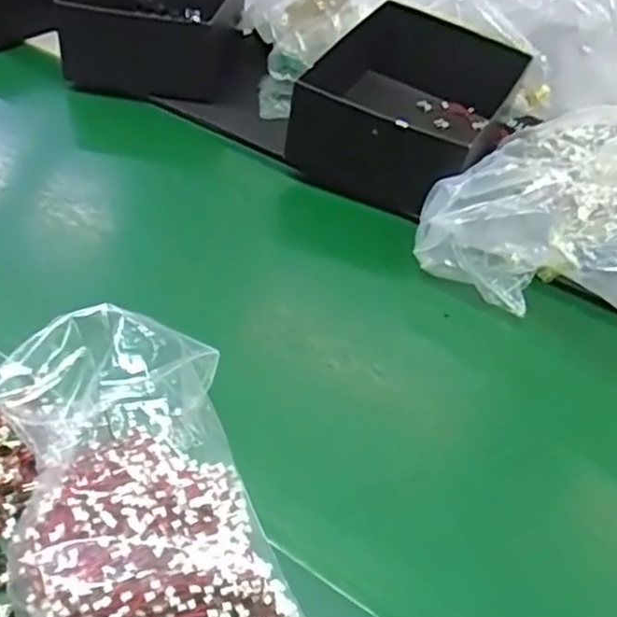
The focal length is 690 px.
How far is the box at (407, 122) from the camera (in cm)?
75.9
